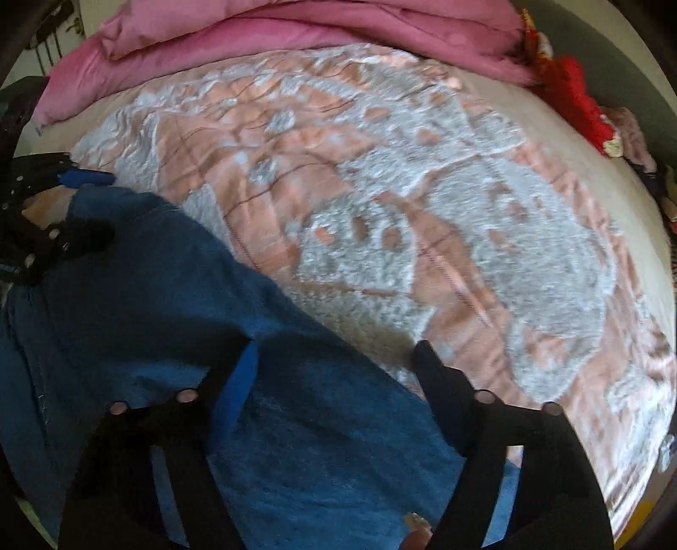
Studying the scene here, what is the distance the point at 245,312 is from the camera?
4.41 inches

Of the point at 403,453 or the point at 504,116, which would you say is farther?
the point at 504,116

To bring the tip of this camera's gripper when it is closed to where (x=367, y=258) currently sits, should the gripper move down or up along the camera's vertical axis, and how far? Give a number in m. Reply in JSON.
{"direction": "up", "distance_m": 0.046}

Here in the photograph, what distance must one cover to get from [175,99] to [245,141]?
0.473 ft

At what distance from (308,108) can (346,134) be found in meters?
0.04

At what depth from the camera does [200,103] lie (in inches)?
6.86

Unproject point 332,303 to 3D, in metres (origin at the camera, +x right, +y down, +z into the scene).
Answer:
(-0.002, 0.012, 0.119)

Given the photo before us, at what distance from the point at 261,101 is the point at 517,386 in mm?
277

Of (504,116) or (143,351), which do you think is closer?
(143,351)

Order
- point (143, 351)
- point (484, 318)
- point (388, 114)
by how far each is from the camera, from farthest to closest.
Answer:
1. point (388, 114)
2. point (484, 318)
3. point (143, 351)

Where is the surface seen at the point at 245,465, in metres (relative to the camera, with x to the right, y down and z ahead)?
(-0.038, 0.079, 0.084)

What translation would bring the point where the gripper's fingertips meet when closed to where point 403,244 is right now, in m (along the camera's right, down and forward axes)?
(0.034, -0.054, 0.002)

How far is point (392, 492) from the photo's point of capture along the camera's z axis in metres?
0.08

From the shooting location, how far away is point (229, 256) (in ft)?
0.41

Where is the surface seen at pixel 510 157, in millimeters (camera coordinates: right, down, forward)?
(172, -119, 192)

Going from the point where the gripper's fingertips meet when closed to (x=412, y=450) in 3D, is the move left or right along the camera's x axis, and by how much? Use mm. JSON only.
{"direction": "right", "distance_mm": 33}

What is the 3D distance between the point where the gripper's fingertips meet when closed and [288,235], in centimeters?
6.4

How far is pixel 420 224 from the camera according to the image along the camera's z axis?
0.14 metres

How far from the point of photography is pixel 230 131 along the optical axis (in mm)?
158

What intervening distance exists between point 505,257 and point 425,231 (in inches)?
2.34

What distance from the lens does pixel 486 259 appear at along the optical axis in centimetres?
13.5

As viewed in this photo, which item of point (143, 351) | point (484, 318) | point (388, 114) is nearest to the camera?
point (143, 351)

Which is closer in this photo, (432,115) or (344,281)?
(344,281)

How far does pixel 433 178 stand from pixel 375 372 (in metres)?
0.13

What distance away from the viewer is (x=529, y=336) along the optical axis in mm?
119

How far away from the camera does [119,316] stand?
0.300 ft

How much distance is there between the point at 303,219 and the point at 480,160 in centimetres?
16.6
